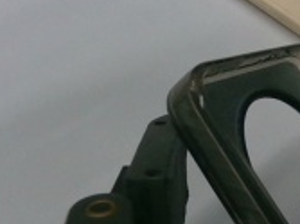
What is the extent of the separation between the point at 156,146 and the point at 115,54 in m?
0.150

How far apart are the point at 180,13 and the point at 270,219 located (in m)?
0.184

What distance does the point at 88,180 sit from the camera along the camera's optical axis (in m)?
0.203

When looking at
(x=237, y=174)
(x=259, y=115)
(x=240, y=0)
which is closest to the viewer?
(x=237, y=174)

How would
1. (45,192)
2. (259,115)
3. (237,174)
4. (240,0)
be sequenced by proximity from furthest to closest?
(240,0) → (259,115) → (45,192) → (237,174)

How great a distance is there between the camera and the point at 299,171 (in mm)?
209

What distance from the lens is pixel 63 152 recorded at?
0.682 ft

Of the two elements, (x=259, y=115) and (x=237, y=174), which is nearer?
(x=237, y=174)

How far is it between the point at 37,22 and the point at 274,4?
0.144m

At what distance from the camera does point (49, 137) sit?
21.1 cm

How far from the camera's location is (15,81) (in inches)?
8.73

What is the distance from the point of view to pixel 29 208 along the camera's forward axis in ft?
0.645

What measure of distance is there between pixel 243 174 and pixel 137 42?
0.162 metres

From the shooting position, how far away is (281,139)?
0.216 m

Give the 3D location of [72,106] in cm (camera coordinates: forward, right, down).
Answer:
(21.8, -4.0, -0.3)

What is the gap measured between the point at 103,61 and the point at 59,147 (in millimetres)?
55

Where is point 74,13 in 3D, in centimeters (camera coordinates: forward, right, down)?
(24.1, -4.3, -5.8)

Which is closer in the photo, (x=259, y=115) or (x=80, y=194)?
(x=80, y=194)

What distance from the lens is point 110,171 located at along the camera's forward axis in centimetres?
20.5

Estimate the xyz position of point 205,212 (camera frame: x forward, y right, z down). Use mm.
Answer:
(199, 29, 52)

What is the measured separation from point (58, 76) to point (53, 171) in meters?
0.053

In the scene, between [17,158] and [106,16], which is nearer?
[17,158]

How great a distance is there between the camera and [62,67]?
0.227 meters
